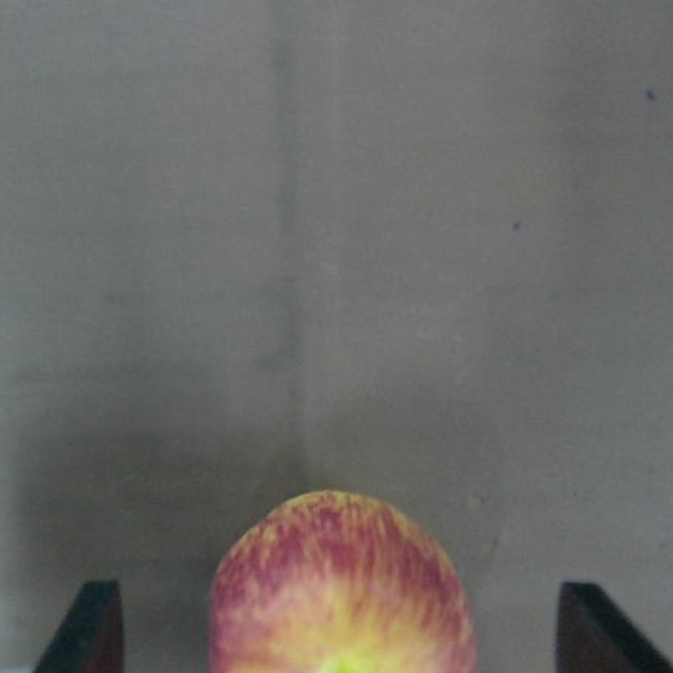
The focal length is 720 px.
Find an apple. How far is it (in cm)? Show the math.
Location: (341, 623)
Opposite edges: (211, 613), (469, 613)
Size in the image = 469 − 211 = 258 px
True size ≈ 5.7 cm
Depth = focal length × true size ÷ size in the image = 720 × 5.7 ÷ 258 = 15.9 cm
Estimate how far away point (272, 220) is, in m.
0.19
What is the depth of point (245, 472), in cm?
20.0
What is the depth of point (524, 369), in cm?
19.4
